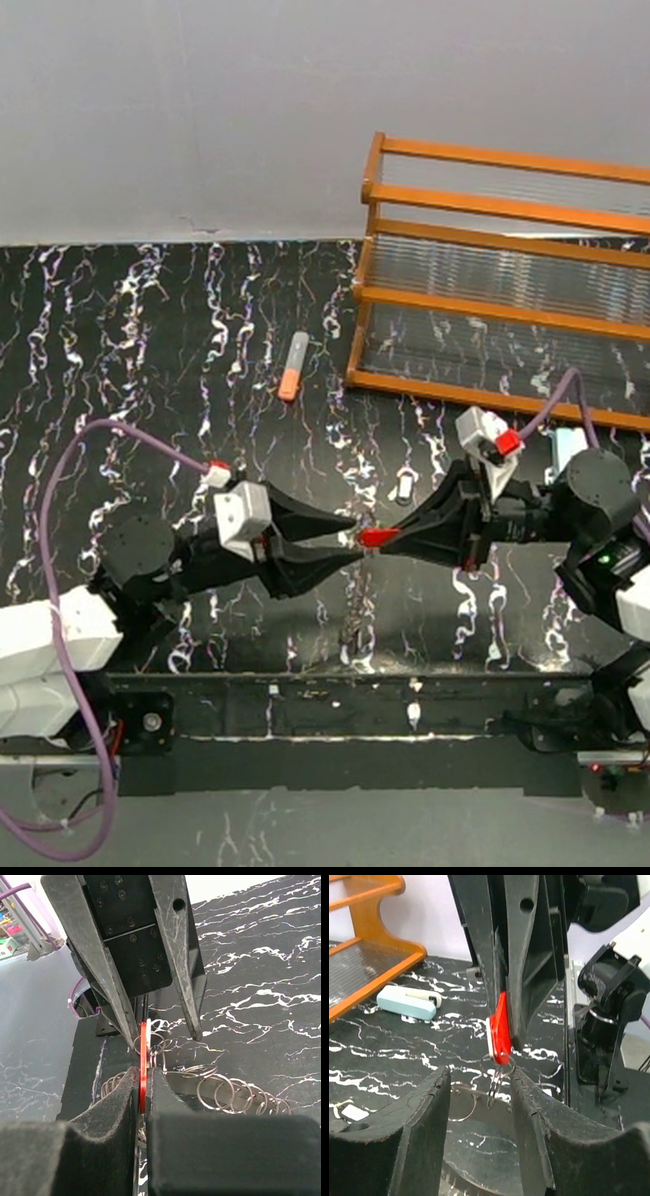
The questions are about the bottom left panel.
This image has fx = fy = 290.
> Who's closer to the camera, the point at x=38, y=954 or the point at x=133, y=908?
The point at x=133, y=908.
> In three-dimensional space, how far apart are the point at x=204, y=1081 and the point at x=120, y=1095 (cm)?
27.7 centimeters.
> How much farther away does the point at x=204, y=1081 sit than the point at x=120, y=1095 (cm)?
26.5 centimeters.
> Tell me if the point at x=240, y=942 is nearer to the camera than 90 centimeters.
Yes.
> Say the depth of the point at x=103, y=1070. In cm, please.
43.4 centimeters.
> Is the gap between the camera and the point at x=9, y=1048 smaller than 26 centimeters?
No.
